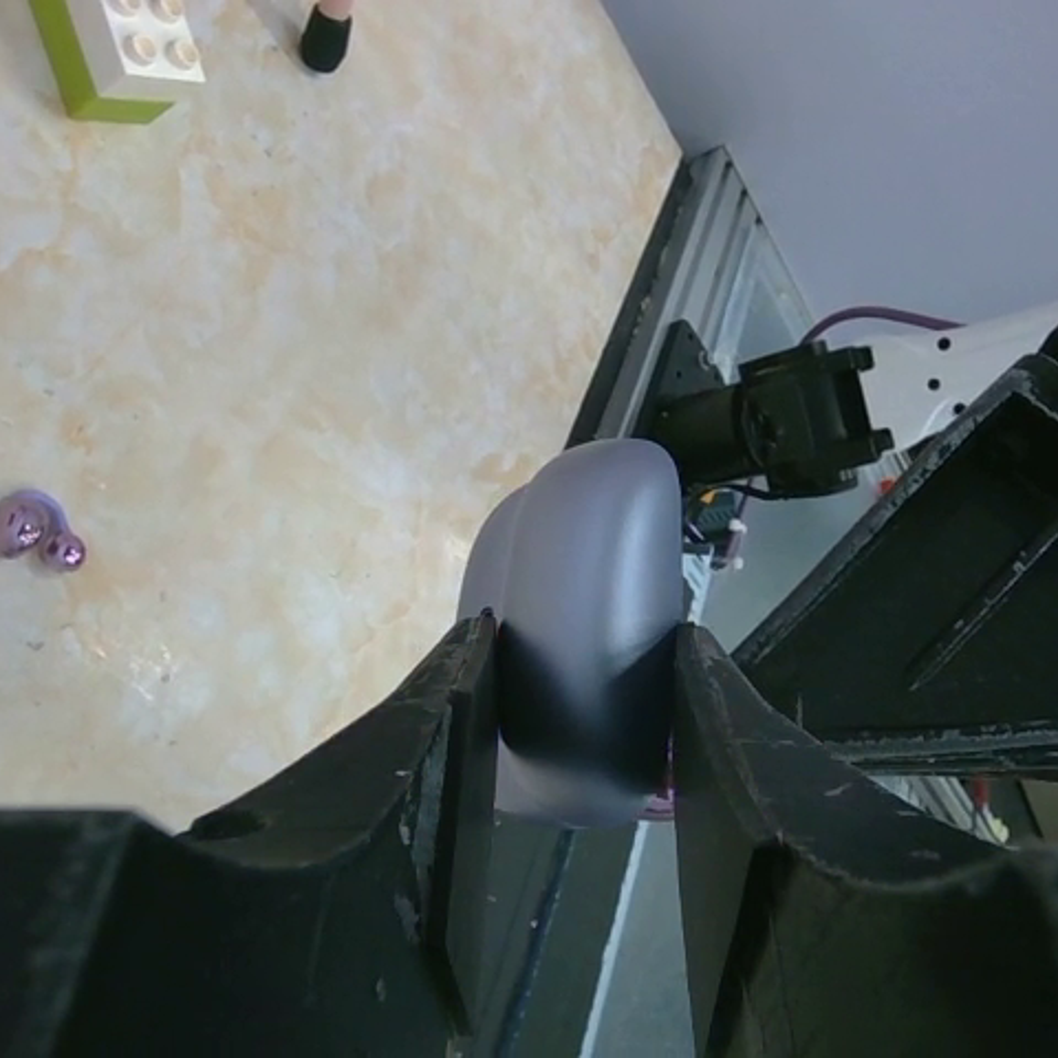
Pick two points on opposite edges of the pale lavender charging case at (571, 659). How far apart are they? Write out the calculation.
Physical size ≈ 5.8 cm
Endpoints: (571, 448), (571, 827)
Apparent size = 827 - 448 = 379 px
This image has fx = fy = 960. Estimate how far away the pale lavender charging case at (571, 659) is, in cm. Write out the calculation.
Depth = focal length * physical size / apparent size = 960 * 5.8 / 379 = 14.7 cm
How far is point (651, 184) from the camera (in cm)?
69.1
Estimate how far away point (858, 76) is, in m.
0.723
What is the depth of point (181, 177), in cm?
36.9
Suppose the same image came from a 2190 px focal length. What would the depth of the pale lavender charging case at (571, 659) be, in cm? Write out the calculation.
Depth = focal length * physical size / apparent size = 2190 * 5.8 / 379 = 33.5 cm
